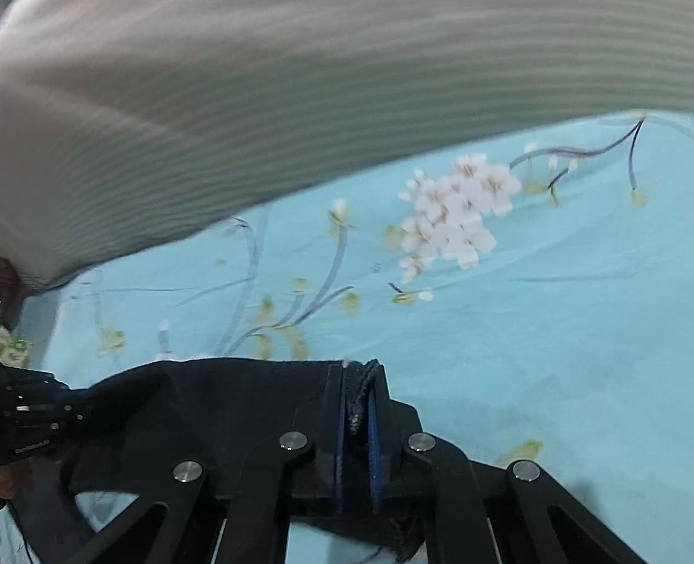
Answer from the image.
farther from camera: pixel (151, 145) than pixel (250, 45)?
yes
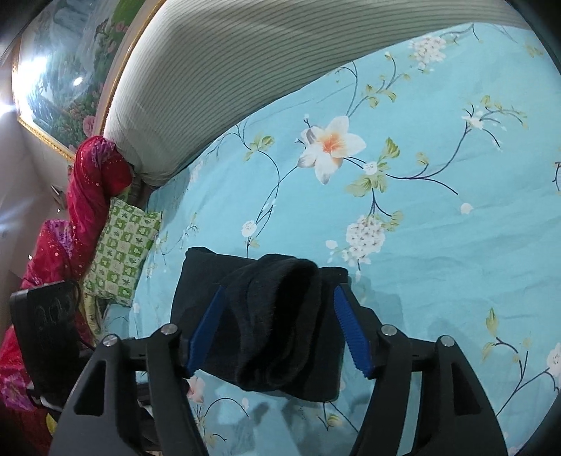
farther from camera: pixel (279, 194) than pixel (123, 195)?
no
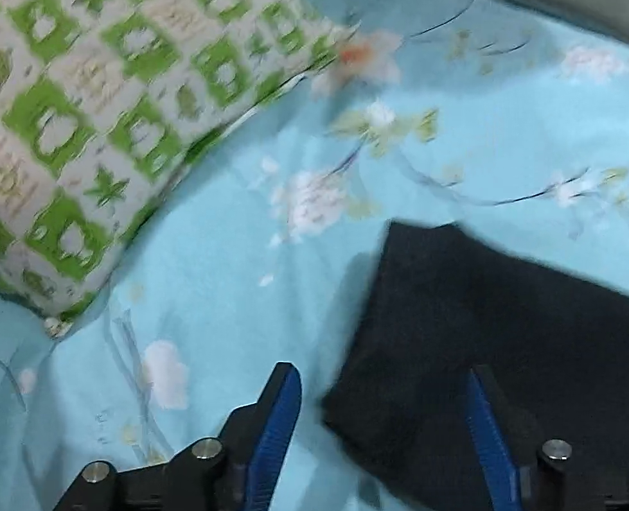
farther from camera: pixel (465, 6) than pixel (624, 222)?
yes
